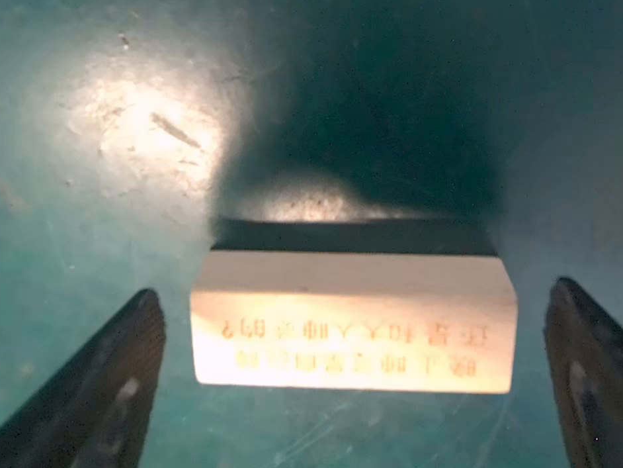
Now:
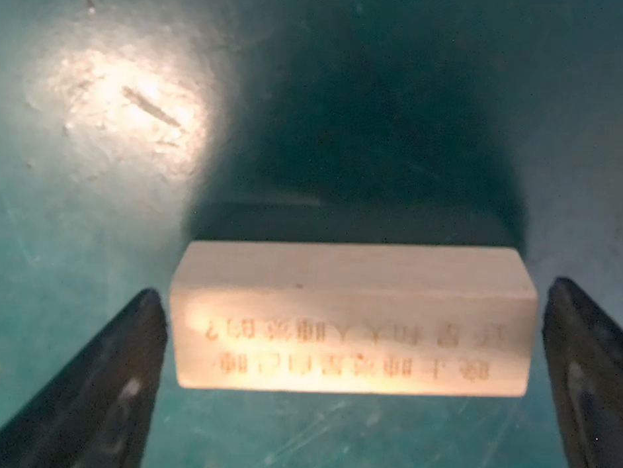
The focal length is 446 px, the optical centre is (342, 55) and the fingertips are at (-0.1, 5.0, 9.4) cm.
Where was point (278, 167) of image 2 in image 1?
[286, 183]
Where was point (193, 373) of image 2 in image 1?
[210, 370]
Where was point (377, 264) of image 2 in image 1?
[374, 270]
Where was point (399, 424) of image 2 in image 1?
[398, 425]
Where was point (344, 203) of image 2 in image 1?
[345, 217]
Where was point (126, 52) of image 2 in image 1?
[154, 83]
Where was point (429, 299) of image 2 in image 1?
[421, 302]
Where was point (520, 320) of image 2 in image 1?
[502, 321]
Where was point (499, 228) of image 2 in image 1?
[484, 238]
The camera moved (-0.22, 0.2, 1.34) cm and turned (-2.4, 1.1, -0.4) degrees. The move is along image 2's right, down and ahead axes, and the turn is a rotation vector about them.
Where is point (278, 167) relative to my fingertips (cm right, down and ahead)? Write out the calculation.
Same point in image 1: (286, 183)
Lens distortion: small
Without the rotation = (286, 183) rotated by (2.4, -1.1, 0.4) degrees = (277, 163)
Disparity in y = 163 - 167 = -4 px, too small to triangulate
Depth ≈ 9.9 cm
Right of the camera ≈ -1.4 cm
Down from the camera ≈ 2.3 cm
From the fingertips = (right, down, depth) - fingertips = (-1.4, 2.3, 9.9) - (-0.1, 5.0, 9.4) = (-1.3, -2.7, 0.5) cm
Would closing now pinch that exact spot? no
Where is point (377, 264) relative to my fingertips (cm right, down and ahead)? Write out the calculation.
Same point in image 1: (374, 270)
Lens distortion: small, but non-square pixels can throw off triangulation
Depth ≈ 9.0 cm
Right of the camera ≈ 0.7 cm
Down from the camera ≈ 4.0 cm
From the fingertips = (right, down, depth) - fingertips = (0.7, 4.0, 9.0) - (-0.1, 5.0, 9.4) = (0.8, -1.0, -0.4) cm
Would closing now pinch that exact spot? maybe
